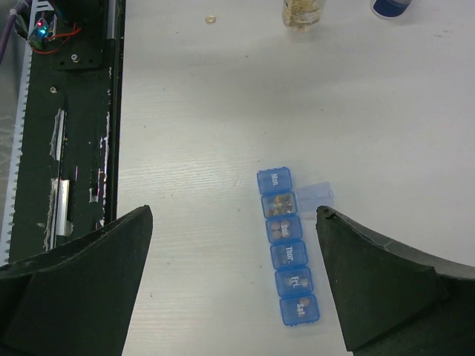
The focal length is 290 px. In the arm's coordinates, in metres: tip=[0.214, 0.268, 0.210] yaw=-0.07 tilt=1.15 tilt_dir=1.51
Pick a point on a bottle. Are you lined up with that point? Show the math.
Bottle: at (300, 14)
Where the gripper would land, going straight down: (236, 235)
Error right in the picture ≈ 0.085 m
Error up in the picture ≈ 0.286 m
Picture right, in the arm's axes = (cos(yaw), sin(yaw)) = (cos(-0.07), sin(-0.07)) = (0.998, -0.070)
Picture up, in the arm's axes = (-sin(yaw), cos(yaw)) = (0.070, 0.998)
Move = error right * picture right + error up * picture up = 0.085 * (0.998, -0.070) + 0.286 * (0.070, 0.998) = (0.105, 0.279) m
New position = tip + move = (0.214, 0.268) + (0.105, 0.279) = (0.319, 0.547) m
Length of the move = sqrt(0.105^2 + 0.279^2) = 0.298 m
Lined up (within 0.02 m)? 0.298 >= 0.02, so no
